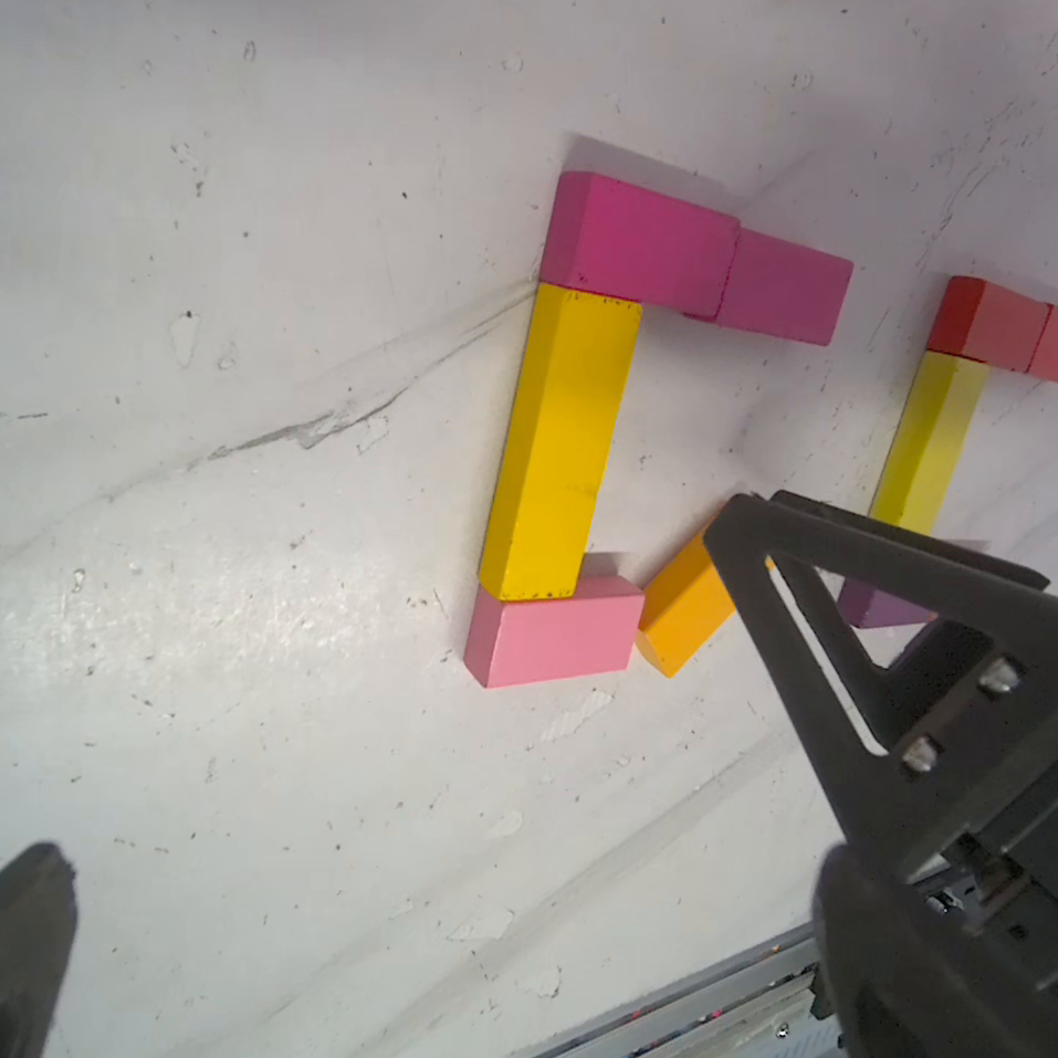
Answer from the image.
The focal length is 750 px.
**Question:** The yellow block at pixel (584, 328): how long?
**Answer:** about 3.5 in

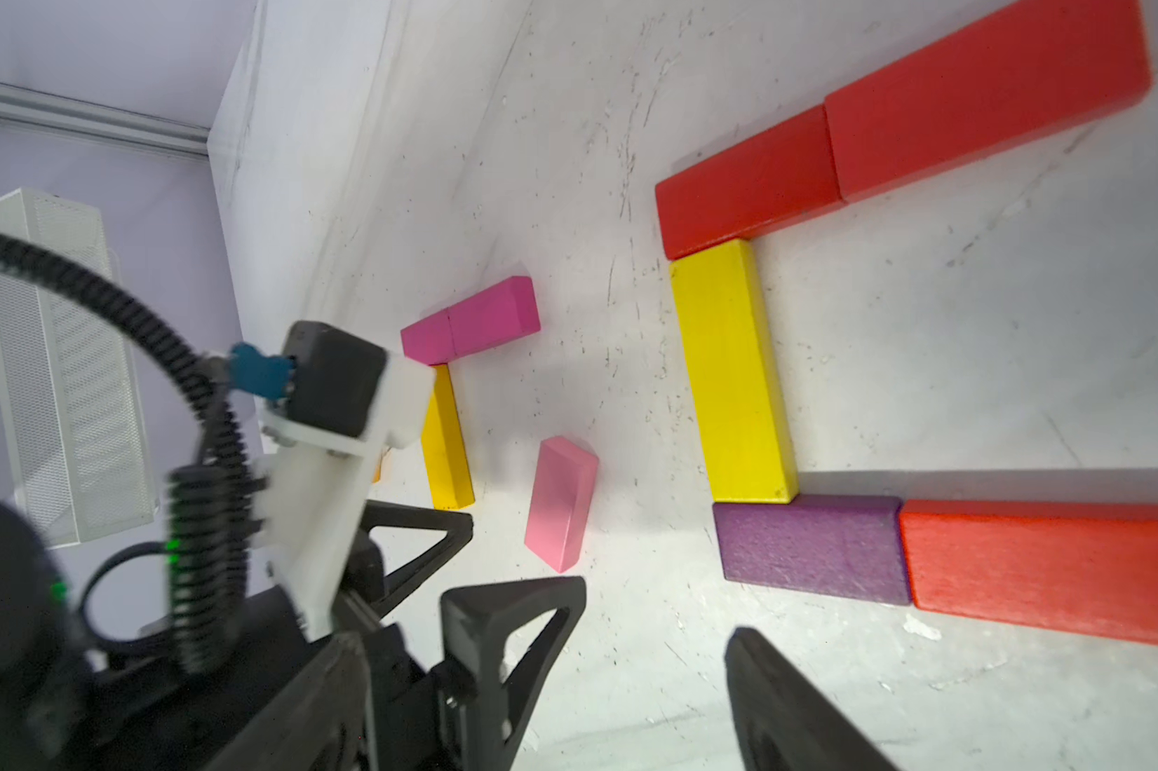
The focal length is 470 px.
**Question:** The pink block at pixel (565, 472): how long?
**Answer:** about 2.6 in

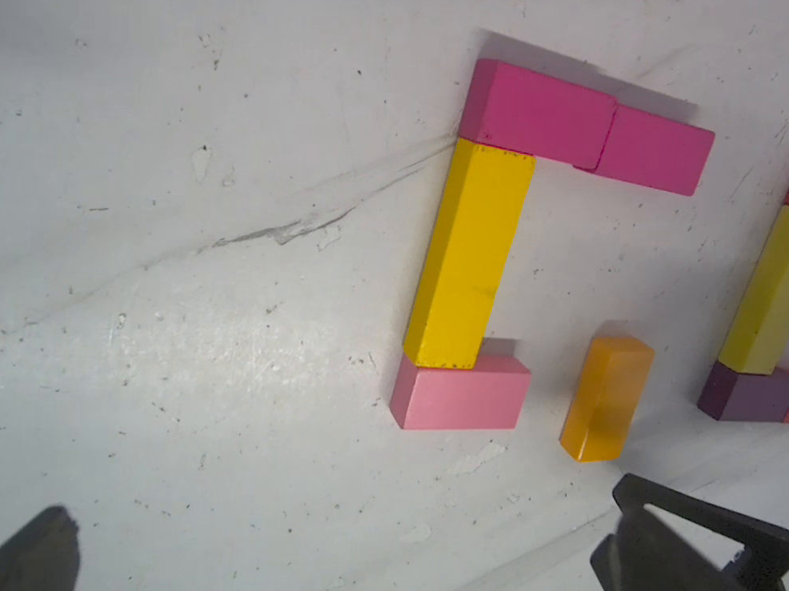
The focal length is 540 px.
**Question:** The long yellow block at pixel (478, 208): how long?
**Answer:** about 3.4 in

